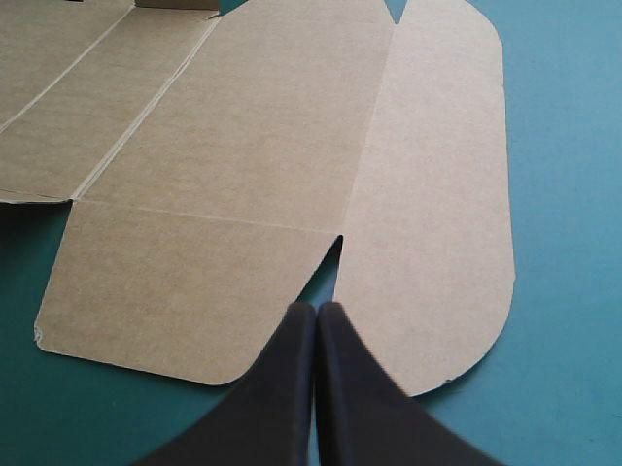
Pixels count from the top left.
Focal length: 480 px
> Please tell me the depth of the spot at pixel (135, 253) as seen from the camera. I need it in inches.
11 inches.
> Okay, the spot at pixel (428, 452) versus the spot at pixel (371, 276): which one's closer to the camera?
The spot at pixel (428, 452).
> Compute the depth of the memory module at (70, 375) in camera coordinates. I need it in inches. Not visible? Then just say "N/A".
N/A
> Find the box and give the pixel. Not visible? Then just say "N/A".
(243, 145)
